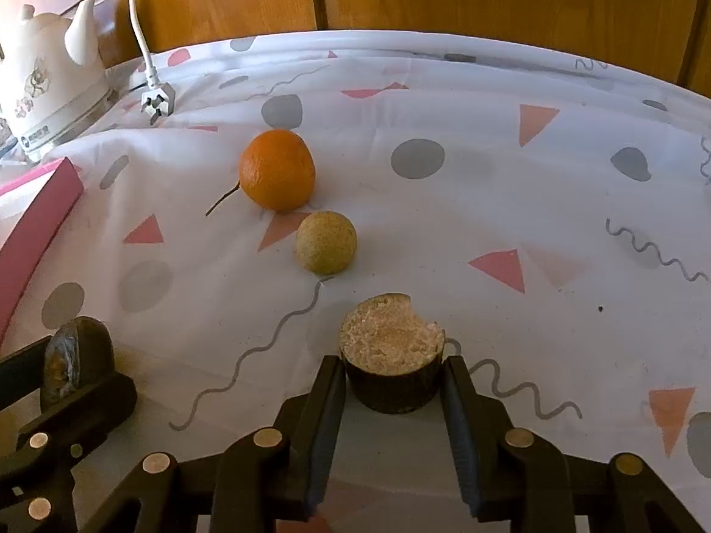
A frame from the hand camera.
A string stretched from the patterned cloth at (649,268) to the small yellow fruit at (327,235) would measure 6.0 inches.
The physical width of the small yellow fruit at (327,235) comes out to 1.0 inches.
